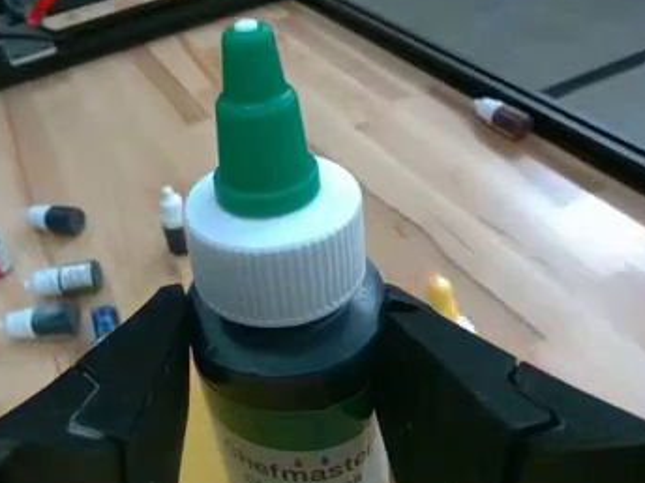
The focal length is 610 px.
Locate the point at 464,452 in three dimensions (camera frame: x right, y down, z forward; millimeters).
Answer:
(16, 25, 77)

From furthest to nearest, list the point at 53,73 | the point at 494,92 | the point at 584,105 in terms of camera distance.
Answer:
1. the point at 584,105
2. the point at 53,73
3. the point at 494,92

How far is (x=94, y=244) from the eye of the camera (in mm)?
402

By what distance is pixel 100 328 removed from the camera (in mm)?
321

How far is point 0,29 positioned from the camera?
0.587 metres

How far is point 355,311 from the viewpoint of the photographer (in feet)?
0.309

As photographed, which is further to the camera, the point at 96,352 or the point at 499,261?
the point at 499,261

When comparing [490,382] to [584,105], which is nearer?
[490,382]

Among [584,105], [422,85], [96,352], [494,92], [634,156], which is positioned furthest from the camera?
[584,105]

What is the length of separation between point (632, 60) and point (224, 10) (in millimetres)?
1994

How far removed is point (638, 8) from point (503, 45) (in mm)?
584

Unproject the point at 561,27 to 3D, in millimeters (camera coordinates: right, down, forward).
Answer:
(920, -841, 2501)

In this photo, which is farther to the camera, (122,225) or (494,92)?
(494,92)

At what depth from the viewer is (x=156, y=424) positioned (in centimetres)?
6.6

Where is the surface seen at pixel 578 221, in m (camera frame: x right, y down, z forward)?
(0.150, -0.012, 0.390)

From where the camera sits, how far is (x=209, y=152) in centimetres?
47.7

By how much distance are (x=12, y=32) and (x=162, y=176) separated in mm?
294

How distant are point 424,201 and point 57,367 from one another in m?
0.250

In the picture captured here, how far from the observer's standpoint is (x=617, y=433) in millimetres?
67

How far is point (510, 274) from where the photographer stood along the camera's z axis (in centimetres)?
36.1

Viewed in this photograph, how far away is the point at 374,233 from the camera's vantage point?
394 millimetres

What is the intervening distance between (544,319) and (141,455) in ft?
1.004

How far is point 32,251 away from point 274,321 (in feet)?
1.206
